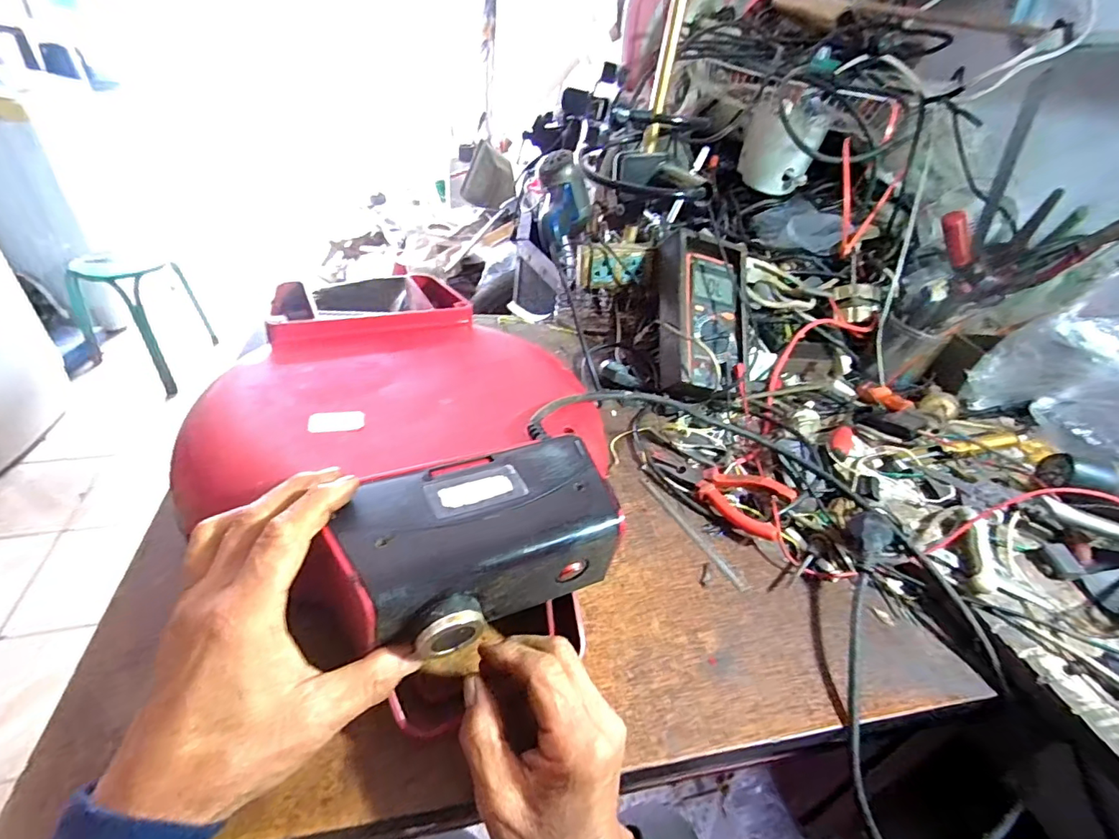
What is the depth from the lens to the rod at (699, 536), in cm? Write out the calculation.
Edges: (644, 475), (744, 591)
Physical span parallel to the image plane ≈ 14.7 cm
Span in pixels = √((744 − 644)² + (591 − 475)²) = 153 px
Focal length ≈ 510 px
Depth = focal length × physical span / span in pixels = 510 × 14.7 / 153 = 49.0 cm
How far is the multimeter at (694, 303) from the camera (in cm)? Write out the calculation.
Edges: (698, 232), (697, 397)
Physical span parallel to the image plane ≈ 20.9 cm
Span in pixels = √((698 − 697)² + (397 − 232)²) = 165 px
Depth = focal length × physical span / span in pixels = 510 × 20.9 / 165 = 64.6 cm
